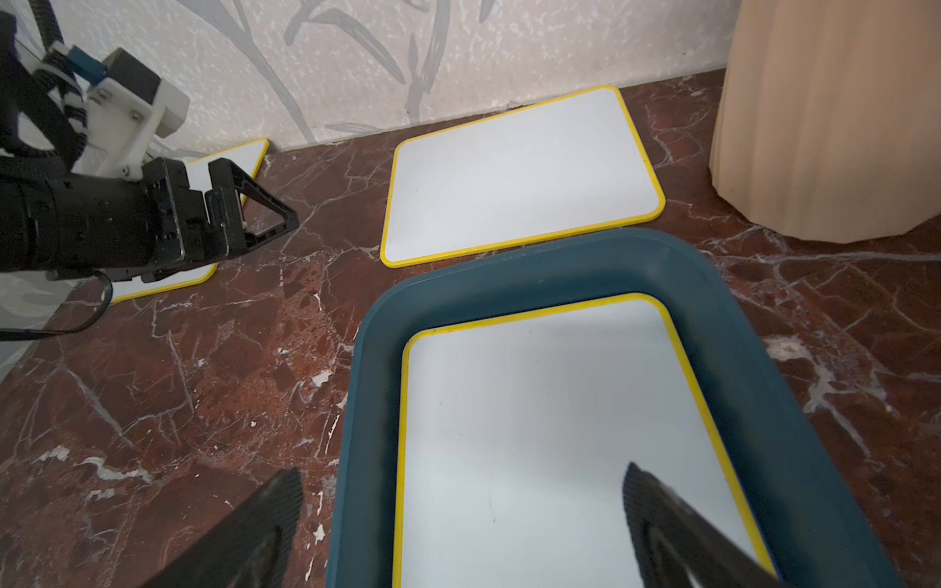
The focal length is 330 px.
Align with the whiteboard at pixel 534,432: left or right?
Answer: right
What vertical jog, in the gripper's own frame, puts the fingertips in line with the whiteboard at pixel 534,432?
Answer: 9.7 cm down
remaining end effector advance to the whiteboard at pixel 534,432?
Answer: approximately 10.7 cm
